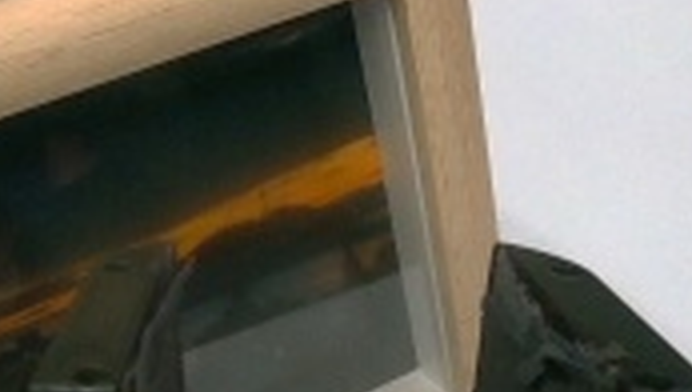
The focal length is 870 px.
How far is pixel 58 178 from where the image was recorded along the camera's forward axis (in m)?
0.139

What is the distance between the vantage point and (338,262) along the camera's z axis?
17.1 cm

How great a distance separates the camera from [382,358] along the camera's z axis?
182 millimetres

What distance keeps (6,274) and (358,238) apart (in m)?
0.067

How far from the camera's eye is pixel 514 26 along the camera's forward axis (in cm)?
33.6

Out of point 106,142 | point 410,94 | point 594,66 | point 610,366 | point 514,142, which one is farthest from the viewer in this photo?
point 594,66

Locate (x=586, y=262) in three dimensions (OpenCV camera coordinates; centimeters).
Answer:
(6.6, 1.9, 25.0)

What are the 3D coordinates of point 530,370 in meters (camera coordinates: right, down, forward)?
(0.018, 0.017, 0.086)

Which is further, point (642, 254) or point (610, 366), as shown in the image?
point (642, 254)

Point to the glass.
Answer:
[202,234]

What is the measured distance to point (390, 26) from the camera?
15.7 centimetres

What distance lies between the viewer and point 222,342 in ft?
0.539

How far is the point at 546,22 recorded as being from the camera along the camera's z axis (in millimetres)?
337

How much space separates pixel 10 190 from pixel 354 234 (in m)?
0.066

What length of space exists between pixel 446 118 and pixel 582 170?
12.5 centimetres

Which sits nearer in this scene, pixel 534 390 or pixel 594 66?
pixel 534 390

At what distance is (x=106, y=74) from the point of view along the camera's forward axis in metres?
0.134
